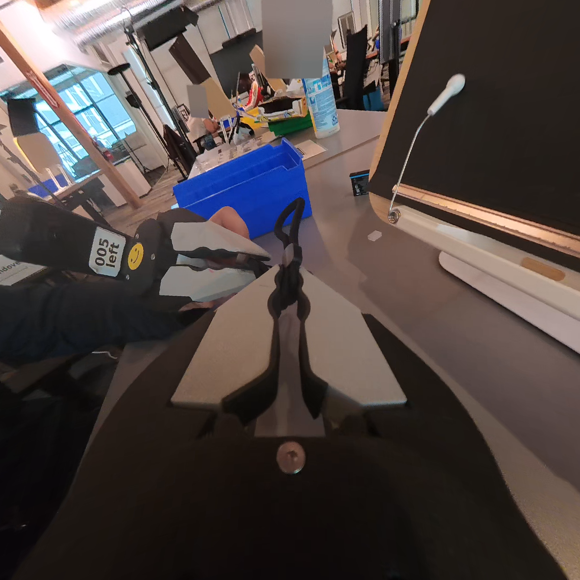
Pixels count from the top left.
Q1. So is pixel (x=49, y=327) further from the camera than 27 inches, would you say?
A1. No

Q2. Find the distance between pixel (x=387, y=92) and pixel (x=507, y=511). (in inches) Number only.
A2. 220.5

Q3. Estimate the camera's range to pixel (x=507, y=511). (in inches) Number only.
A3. 1.8

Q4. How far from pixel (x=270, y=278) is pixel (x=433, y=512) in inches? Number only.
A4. 3.6

